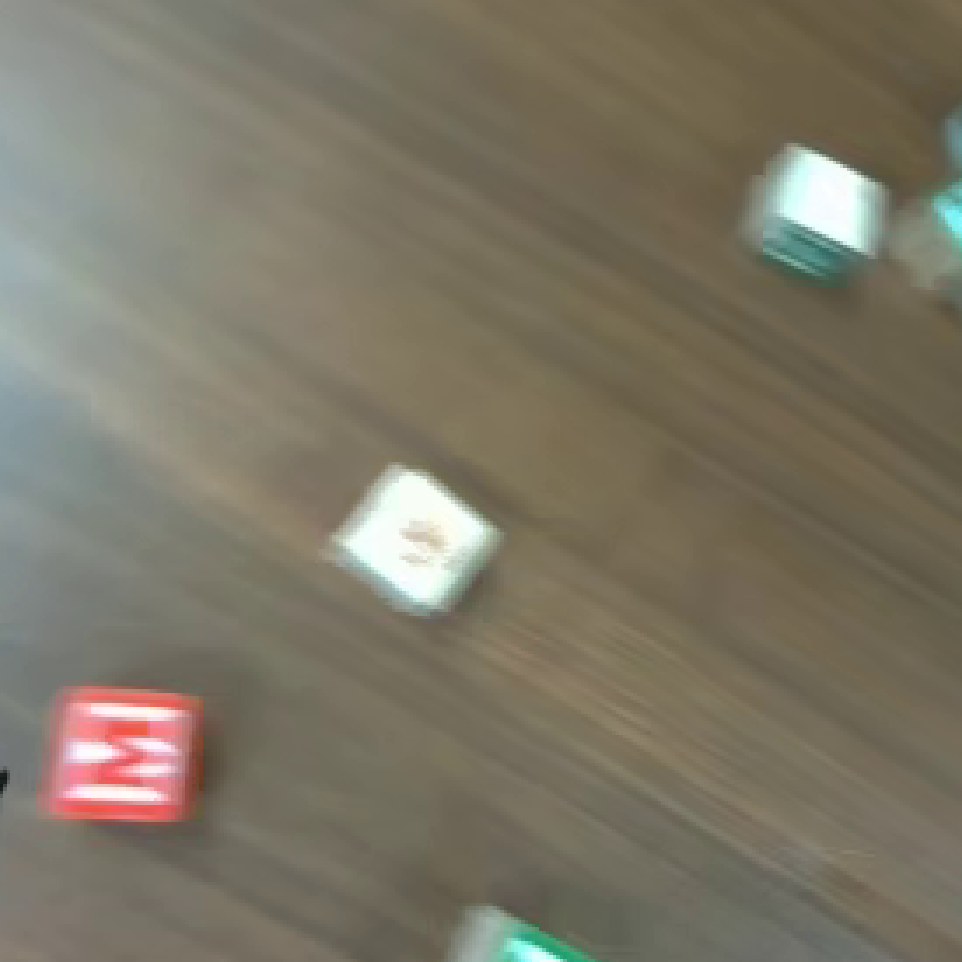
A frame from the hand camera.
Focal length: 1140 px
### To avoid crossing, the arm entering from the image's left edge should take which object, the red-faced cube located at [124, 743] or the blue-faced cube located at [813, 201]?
the red-faced cube

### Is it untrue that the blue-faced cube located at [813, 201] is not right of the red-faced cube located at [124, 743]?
yes

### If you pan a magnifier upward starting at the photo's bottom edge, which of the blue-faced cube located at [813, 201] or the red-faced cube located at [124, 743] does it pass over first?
the red-faced cube

